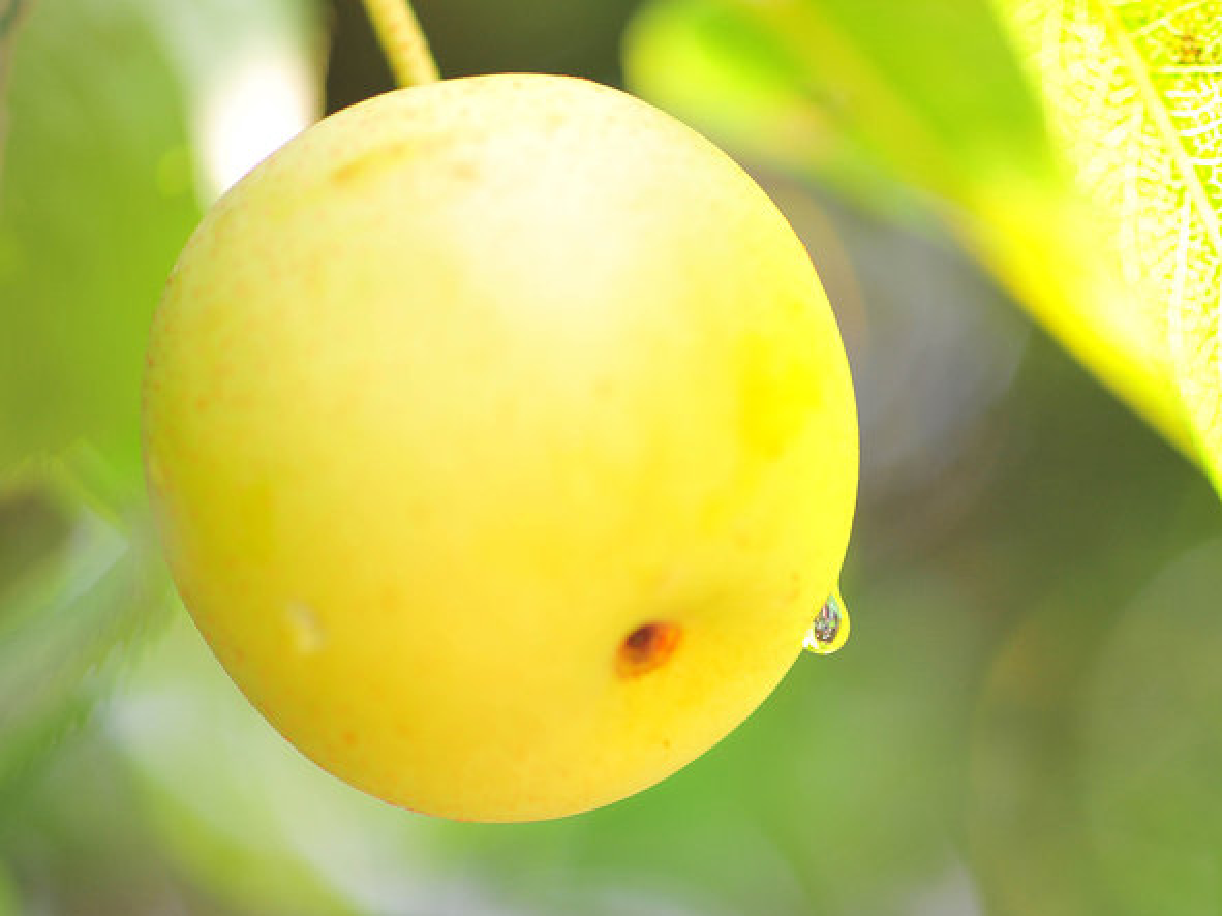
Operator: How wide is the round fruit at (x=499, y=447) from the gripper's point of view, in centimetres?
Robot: Probably around 3.1 cm.
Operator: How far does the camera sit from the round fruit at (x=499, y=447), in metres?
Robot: Depth: 0.093 m.
